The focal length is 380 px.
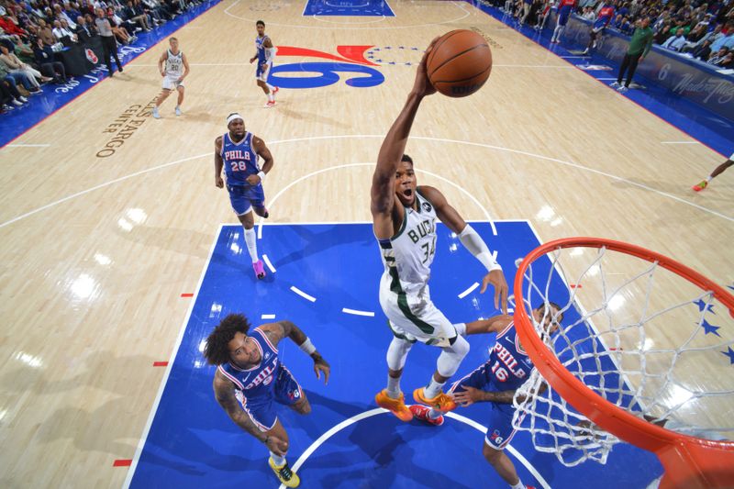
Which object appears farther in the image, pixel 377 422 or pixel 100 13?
pixel 100 13

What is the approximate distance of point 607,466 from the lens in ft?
11.1

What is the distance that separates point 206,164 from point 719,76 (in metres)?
12.8

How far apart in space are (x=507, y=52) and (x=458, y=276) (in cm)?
1235

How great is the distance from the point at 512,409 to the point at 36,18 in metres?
16.5

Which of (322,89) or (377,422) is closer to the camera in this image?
(377,422)

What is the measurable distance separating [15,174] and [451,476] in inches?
338

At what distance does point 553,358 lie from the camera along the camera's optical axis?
1871 millimetres

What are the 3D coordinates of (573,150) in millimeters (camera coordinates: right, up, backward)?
(4423, 2020, -8172)

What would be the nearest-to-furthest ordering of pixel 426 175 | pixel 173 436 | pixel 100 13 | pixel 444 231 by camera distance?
pixel 173 436
pixel 444 231
pixel 426 175
pixel 100 13

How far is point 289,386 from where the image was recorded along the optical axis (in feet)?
10.6

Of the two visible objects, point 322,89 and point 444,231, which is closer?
point 444,231

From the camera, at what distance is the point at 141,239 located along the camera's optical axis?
5645mm

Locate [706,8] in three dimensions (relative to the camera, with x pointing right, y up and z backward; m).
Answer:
(12.01, 8.35, -13.54)

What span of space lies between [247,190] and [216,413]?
8.22 ft

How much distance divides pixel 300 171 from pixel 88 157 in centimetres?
420

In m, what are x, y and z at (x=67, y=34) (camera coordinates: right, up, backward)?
(-8.84, 6.20, -11.28)

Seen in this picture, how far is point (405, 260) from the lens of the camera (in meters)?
2.68

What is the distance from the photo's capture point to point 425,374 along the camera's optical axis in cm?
402

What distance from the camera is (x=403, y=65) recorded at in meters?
12.5

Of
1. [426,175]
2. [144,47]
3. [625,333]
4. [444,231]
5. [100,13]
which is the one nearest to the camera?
[625,333]

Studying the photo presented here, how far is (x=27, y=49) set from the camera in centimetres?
1035

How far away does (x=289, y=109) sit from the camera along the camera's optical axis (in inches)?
374
